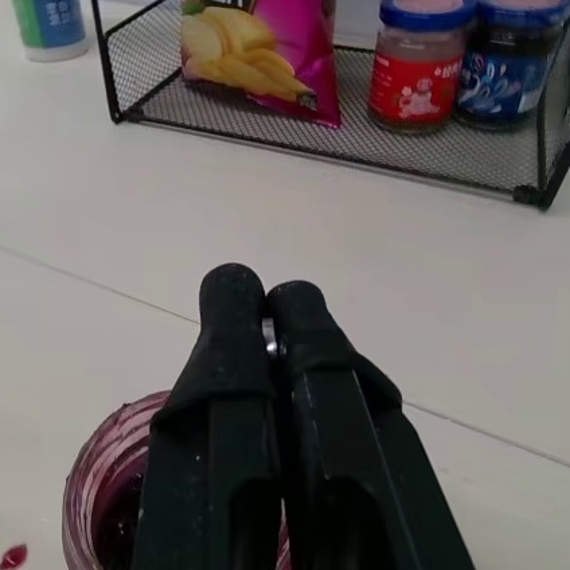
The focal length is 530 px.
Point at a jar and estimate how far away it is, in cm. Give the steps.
Position in the image: (426, 20)
Opposite edges: (376, 54), (460, 65)
Size in the image = sqrt((460 - 376)^2 + (65 - 54)^2) = 85 px
Actual size: about 5.4 cm
Distance from the camera = focal length * actual size / size in the image = 530 * 5.4 / 85 = 33.7 cm
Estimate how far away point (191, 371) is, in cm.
7.2
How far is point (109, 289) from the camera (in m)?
0.279
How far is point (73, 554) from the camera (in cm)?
11.0
